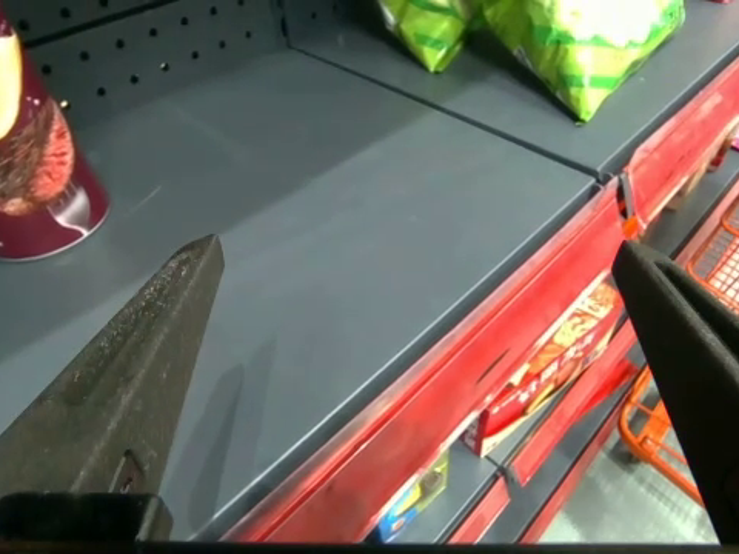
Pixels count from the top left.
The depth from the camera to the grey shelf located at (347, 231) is 0.248 metres.
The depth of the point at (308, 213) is 0.259 metres.
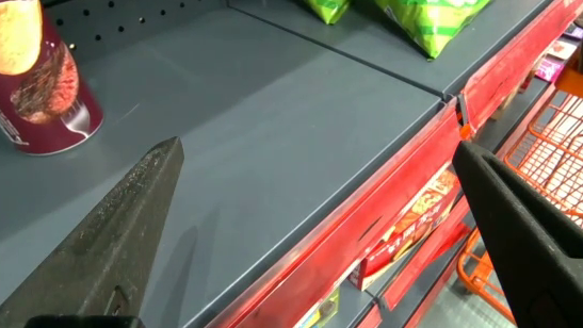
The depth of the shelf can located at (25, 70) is 0.206 metres.
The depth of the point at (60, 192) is 0.217 metres.
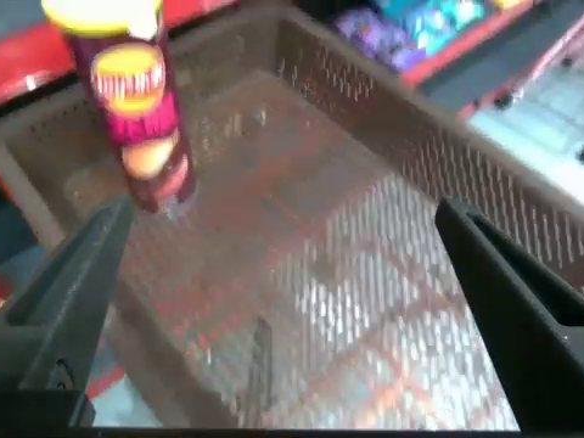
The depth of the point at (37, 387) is 0.063 metres.
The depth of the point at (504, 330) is 0.092 metres.
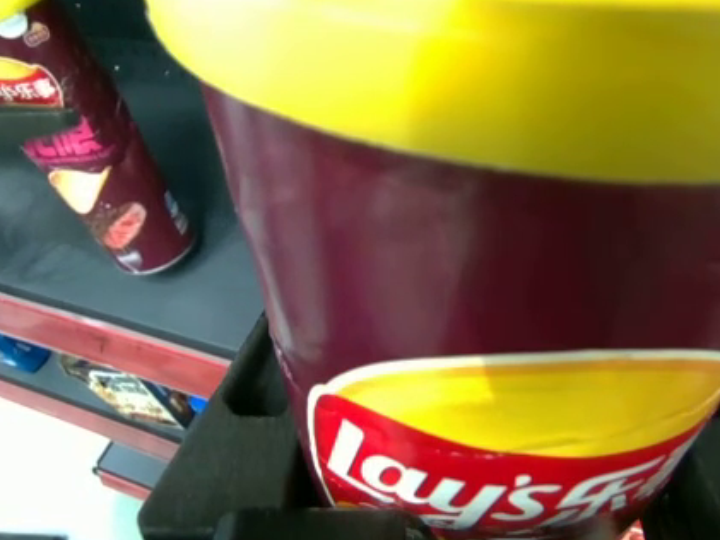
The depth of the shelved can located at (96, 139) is 0.354 metres.
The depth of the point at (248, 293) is 0.448 metres.
